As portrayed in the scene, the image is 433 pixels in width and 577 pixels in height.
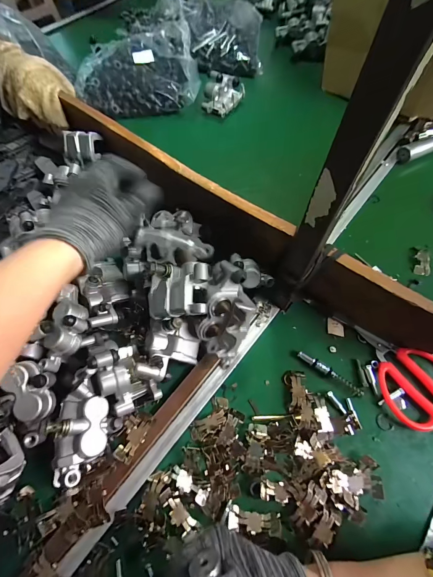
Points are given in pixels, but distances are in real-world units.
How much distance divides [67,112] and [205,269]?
41.3 cm

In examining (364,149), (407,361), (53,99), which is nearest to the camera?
(364,149)

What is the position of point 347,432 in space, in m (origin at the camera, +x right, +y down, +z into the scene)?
(0.150, 0.166, 0.334)

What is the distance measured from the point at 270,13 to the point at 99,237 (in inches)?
37.94

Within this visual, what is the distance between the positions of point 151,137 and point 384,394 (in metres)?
0.640

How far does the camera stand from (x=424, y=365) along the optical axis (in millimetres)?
376

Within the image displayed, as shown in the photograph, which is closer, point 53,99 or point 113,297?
point 113,297

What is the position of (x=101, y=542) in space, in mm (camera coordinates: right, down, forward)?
(-115, 254, 291)

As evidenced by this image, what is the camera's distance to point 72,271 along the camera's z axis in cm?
22.7

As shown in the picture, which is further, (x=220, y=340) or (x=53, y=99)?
(x=53, y=99)

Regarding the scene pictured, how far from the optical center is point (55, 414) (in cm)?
31.7

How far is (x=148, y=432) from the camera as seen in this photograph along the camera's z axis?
0.332 metres

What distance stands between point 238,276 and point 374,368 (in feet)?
0.693

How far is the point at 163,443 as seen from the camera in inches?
13.11

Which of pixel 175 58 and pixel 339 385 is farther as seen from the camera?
pixel 175 58

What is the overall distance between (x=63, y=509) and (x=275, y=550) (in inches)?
8.63

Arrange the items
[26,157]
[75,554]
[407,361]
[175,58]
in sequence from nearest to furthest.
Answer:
1. [75,554]
2. [407,361]
3. [26,157]
4. [175,58]

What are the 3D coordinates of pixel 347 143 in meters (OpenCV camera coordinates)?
(0.088, -0.097, 0.194)

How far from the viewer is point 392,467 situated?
32.6 cm

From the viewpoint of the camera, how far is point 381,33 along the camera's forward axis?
0.145m

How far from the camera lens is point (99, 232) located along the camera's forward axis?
0.803ft

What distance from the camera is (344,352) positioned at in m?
0.381

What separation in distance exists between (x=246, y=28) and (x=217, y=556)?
3.071ft
